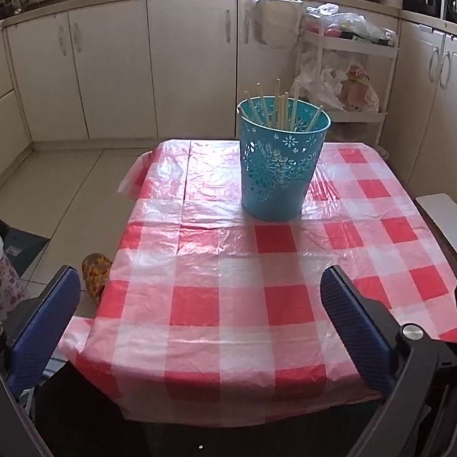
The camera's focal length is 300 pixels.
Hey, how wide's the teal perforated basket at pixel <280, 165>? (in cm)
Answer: 11.4 cm.
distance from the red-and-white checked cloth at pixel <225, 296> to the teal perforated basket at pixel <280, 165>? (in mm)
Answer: 179 mm.
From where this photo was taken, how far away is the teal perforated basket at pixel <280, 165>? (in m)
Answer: 0.379 m.
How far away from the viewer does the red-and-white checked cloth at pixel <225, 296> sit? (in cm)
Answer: 33.9 cm.
